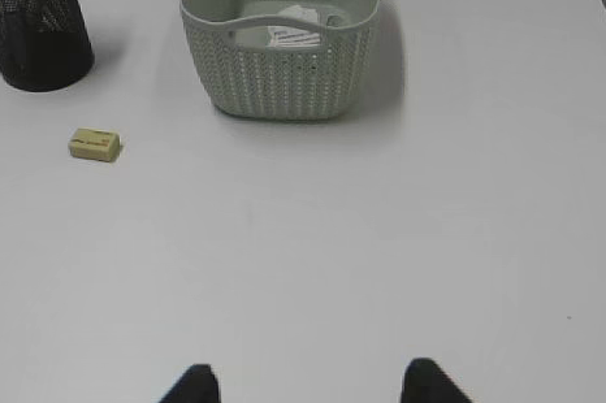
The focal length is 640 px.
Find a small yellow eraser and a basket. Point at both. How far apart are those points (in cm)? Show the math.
Small yellow eraser: at (90, 143), depth ≈ 48.5 cm
Basket: at (255, 76), depth ≈ 48.0 cm
Offset across the image ≈ 13.5 cm
Depth offset = 48.5 - 48.0 = 0.5 cm
Total distance = √(offset across the image² + depth offset²) = √(13.5² + 0.5²) = 13.5 cm
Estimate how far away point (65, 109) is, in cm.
52.4
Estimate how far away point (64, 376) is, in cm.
37.9
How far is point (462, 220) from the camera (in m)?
0.462
